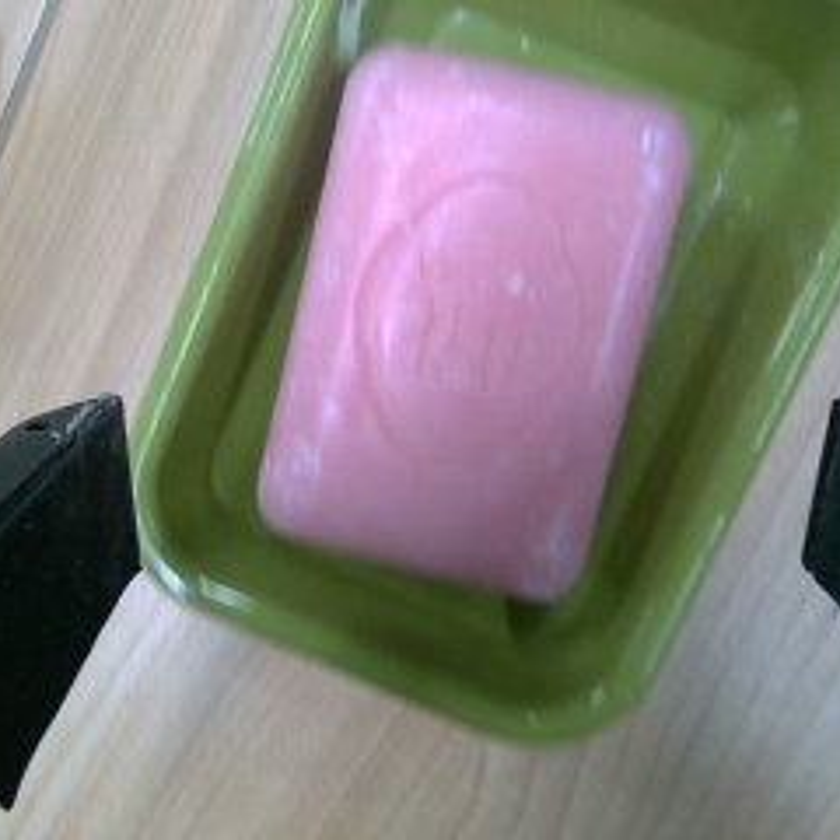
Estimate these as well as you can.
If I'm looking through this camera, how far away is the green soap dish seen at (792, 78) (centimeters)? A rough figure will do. 12 centimeters
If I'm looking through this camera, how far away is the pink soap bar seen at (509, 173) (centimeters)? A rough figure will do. 10 centimeters
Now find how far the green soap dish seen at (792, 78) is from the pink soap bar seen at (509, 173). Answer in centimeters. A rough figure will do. 6 centimeters
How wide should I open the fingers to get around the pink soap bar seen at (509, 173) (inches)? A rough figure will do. 2 inches
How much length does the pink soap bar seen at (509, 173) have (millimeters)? 71 millimeters
